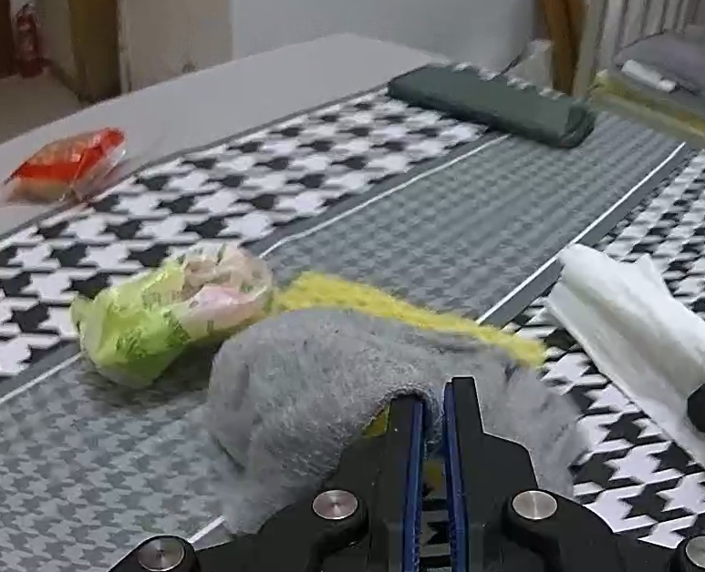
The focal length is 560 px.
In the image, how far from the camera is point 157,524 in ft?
0.55

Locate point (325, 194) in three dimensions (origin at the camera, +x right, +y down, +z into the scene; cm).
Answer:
(-1.6, -5.3, 32.6)

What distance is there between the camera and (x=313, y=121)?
0.41 metres

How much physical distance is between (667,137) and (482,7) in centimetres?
170.8

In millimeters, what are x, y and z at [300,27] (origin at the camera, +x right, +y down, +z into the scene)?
(-156, -691, 1401)

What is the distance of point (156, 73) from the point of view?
173.1 centimetres

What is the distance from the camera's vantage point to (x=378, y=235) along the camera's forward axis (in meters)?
0.29

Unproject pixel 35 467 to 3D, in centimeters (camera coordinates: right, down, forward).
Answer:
(-12.2, 7.0, 18.1)

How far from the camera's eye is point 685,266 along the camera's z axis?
0.881 feet

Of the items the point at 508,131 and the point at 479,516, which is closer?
the point at 479,516

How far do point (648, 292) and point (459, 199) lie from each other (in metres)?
0.14

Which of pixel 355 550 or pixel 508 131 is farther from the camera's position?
pixel 508 131

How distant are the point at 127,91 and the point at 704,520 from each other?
7.434 ft

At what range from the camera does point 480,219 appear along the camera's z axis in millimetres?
304

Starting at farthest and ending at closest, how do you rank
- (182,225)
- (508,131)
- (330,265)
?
(508,131)
(182,225)
(330,265)

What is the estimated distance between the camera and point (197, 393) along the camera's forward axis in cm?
21.2

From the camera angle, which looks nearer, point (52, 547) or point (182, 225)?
point (52, 547)

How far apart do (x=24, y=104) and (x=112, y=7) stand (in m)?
0.77

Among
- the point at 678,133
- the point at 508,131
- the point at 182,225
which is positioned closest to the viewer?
the point at 182,225

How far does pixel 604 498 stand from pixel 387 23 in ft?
5.49

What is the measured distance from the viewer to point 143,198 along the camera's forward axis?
0.32 metres

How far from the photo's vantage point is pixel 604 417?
0.20m

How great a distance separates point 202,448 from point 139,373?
37 millimetres
